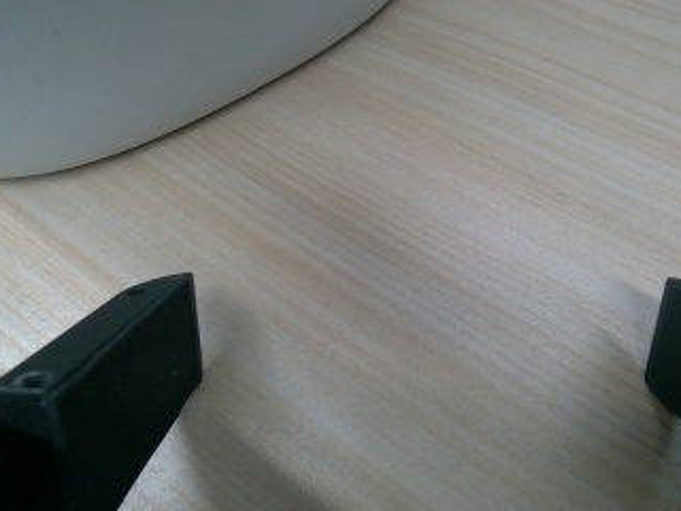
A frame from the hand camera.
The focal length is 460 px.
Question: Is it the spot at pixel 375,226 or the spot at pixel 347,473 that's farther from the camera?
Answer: spot at pixel 375,226

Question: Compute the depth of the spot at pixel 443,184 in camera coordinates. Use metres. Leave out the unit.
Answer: 0.121

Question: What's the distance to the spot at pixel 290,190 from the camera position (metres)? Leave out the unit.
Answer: 0.124

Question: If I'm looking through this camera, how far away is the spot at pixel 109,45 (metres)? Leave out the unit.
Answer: 0.107

